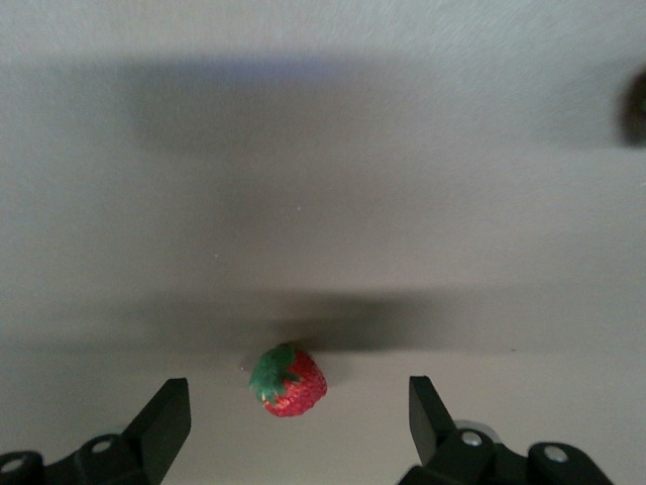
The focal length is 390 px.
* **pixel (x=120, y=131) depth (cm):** 14.9
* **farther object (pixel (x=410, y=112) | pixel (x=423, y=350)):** pixel (x=423, y=350)
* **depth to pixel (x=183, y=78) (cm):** 14.0
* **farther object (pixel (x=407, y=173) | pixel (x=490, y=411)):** pixel (x=490, y=411)
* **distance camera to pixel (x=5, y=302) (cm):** 18.9
